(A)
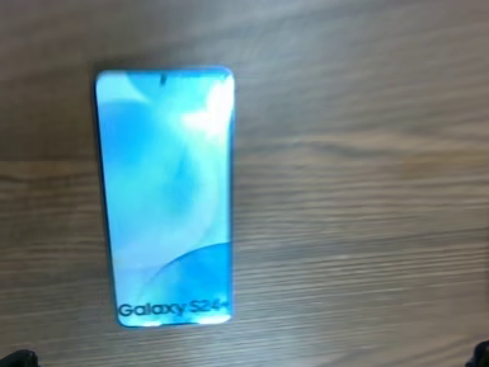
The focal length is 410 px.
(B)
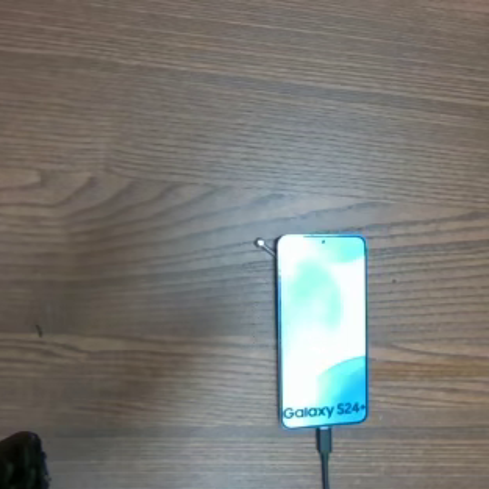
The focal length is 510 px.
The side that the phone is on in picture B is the right.
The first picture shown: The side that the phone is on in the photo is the left.
